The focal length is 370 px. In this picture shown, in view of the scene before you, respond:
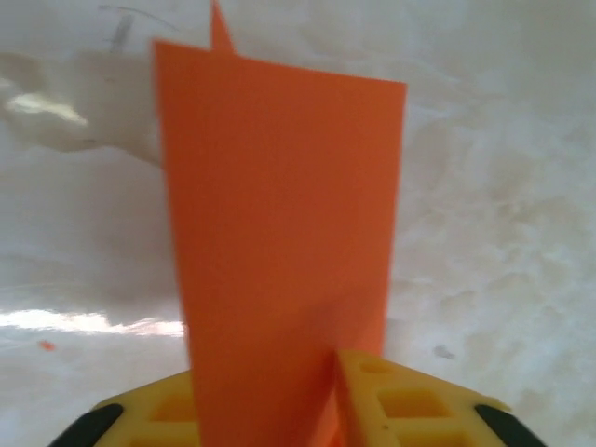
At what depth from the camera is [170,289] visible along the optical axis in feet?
0.373

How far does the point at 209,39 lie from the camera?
0.098 meters

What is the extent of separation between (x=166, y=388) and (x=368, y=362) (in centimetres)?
4.2

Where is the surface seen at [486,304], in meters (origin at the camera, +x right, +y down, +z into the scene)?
(0.089, 0.036, 0.172)

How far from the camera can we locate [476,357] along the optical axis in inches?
7.09

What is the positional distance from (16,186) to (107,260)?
0.094 ft

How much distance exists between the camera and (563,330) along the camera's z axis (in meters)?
0.202

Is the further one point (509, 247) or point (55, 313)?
point (509, 247)

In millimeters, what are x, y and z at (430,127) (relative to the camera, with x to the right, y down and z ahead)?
(48, -37, 133)

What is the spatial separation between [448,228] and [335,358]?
8.7 centimetres

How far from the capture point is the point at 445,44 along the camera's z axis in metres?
0.125

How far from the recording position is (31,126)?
89mm

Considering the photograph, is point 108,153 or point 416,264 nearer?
point 108,153

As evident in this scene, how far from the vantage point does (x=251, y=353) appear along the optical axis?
0.066 metres

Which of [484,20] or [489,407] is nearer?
[489,407]

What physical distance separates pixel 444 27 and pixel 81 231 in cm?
13.1

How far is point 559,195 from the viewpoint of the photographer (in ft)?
0.557
